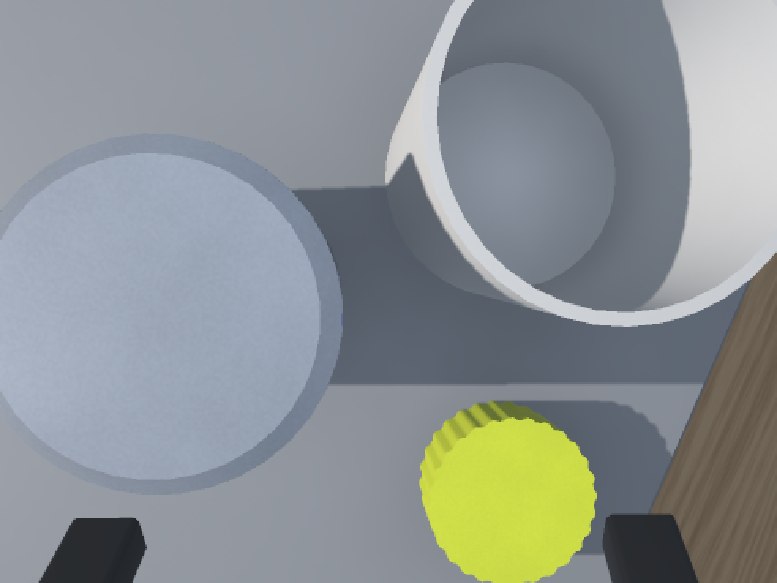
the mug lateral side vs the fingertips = right
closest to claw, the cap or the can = can
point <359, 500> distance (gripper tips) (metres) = 0.16
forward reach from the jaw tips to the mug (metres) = 0.17
